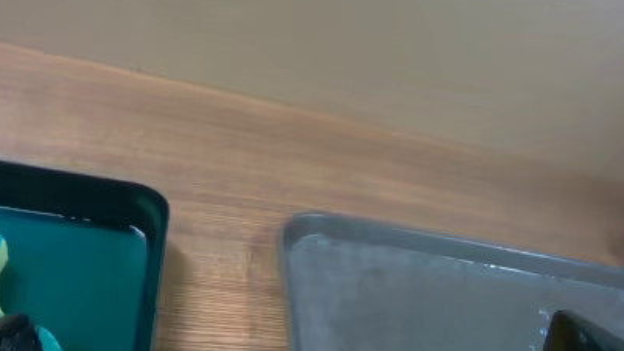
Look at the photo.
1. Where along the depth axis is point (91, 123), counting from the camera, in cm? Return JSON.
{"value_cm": 45.2}
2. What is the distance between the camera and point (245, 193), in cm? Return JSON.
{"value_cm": 43.7}
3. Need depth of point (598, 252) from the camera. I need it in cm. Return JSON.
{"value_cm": 55.7}
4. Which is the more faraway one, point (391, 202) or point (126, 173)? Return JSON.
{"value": "point (391, 202)"}
